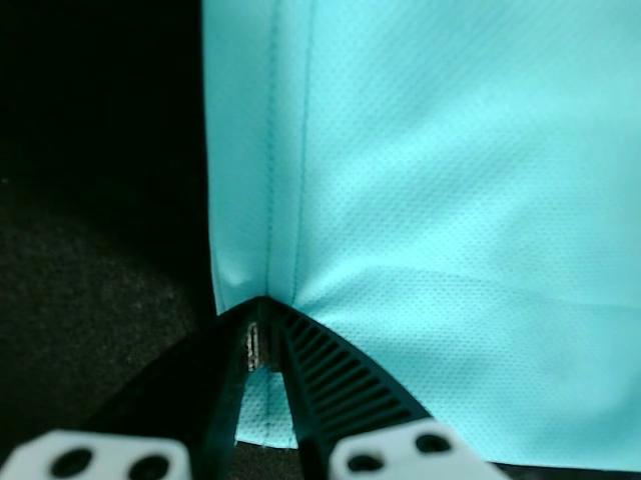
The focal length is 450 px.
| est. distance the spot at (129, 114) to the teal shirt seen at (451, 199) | 9.5 centimetres |
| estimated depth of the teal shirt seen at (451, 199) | 13.7 centimetres |
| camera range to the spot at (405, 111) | 12.8 centimetres |
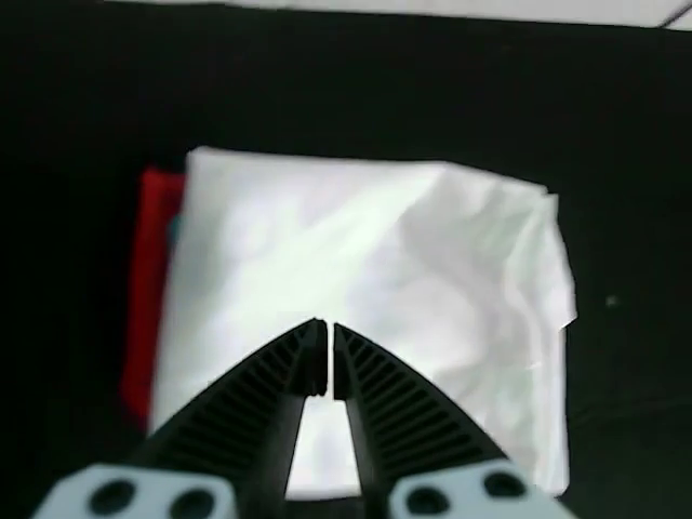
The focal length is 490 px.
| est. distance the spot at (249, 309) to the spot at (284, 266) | 3.0 centimetres |
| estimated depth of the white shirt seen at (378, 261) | 27.3 centimetres |
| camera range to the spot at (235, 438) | 9.0 centimetres |
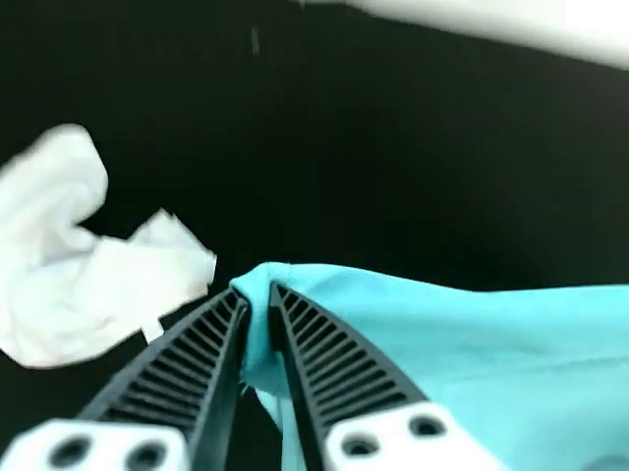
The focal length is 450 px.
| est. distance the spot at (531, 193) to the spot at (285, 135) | 21.7 centimetres |
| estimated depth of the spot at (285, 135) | 34.5 centimetres |
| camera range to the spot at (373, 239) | 36.7 centimetres |
